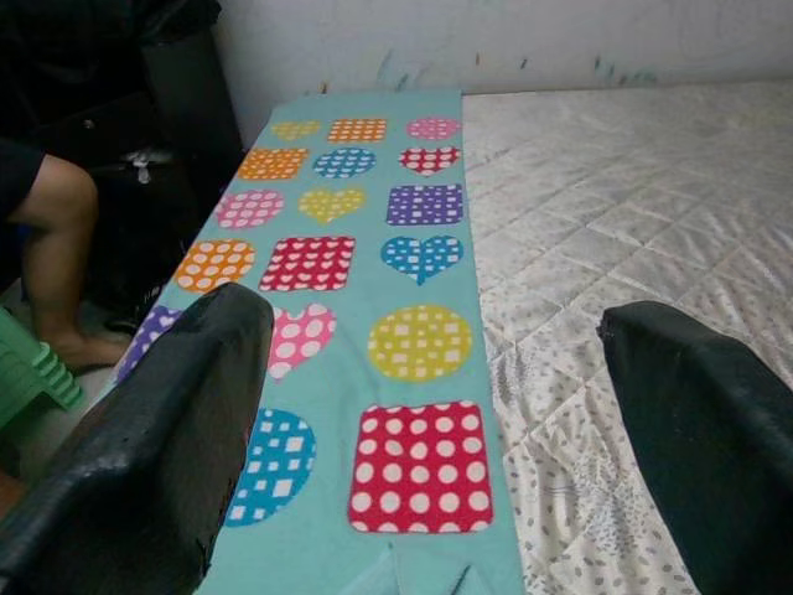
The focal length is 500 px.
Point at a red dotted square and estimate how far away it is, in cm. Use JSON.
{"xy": [419, 471], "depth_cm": 50.9}
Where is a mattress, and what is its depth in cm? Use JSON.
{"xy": [615, 197], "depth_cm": 87.7}
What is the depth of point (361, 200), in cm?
92.5
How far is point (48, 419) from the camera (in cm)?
108.6
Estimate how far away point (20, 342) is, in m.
0.981
